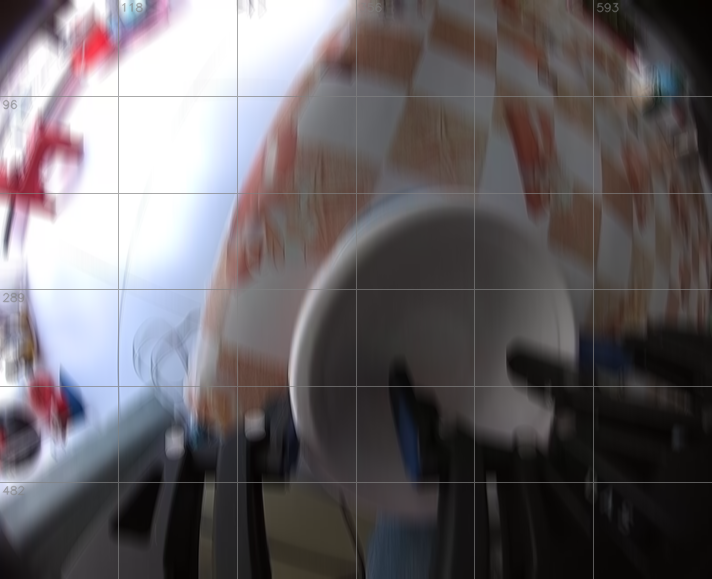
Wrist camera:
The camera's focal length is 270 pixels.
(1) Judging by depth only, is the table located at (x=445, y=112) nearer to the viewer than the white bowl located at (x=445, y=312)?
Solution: no
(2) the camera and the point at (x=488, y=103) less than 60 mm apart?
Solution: no
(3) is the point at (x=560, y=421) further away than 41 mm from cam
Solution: yes
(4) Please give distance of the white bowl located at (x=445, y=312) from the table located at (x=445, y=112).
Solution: approx. 140 mm
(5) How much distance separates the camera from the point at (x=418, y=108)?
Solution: approx. 144 mm
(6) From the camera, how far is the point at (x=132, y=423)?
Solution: approx. 633 mm
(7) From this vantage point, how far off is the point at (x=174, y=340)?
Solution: approx. 736 mm
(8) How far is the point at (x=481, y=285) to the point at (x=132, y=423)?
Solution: approx. 1045 mm
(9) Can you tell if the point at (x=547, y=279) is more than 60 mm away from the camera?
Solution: yes
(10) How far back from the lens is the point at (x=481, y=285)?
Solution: approx. 111 mm
